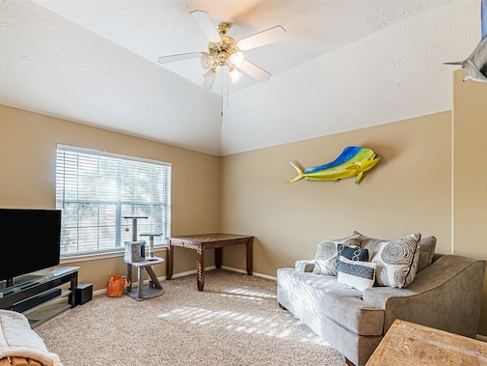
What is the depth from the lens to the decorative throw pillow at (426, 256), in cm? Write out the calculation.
Edge pixels: (434, 236), (418, 273)
Physical span across the view ≈ 37.0 cm
Apparent span = √((434 - 418)² + (273 - 236)²) = 40 px
Focal length ≈ 260 px
Depth = focal length · physical span / apparent span = 260 · 37.0 / 40 = 240.5 cm
